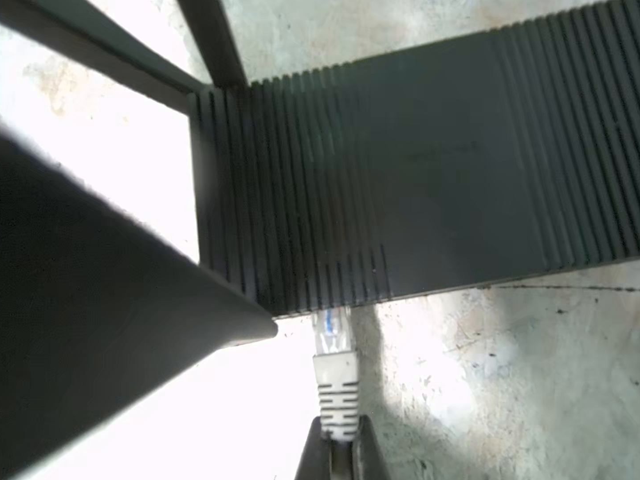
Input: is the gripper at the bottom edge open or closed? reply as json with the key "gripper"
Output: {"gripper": "closed"}
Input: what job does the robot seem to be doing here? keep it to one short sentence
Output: it seems to be plugging a network cable into a black ridged box, or pulling it out.
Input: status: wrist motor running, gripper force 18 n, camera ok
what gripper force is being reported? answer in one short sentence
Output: the gripper force is 18 n.
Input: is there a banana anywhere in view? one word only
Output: no
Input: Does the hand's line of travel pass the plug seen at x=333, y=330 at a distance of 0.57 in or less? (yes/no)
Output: No.
